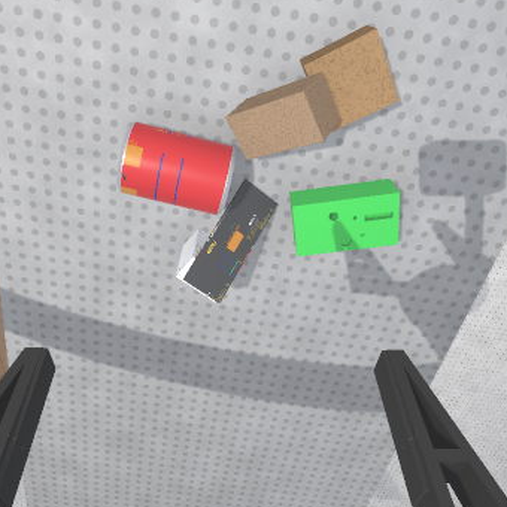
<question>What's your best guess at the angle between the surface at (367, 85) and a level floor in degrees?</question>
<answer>0</answer>
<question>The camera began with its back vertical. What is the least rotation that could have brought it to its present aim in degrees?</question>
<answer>59</answer>
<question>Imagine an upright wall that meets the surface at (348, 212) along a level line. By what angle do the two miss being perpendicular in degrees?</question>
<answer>2</answer>
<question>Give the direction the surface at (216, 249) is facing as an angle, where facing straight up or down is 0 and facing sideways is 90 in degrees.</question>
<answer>40</answer>
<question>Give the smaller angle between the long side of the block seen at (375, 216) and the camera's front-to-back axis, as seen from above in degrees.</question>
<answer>84</answer>
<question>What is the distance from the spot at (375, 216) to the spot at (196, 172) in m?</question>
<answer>0.21</answer>
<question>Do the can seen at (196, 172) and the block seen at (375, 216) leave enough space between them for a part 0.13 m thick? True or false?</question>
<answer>false</answer>
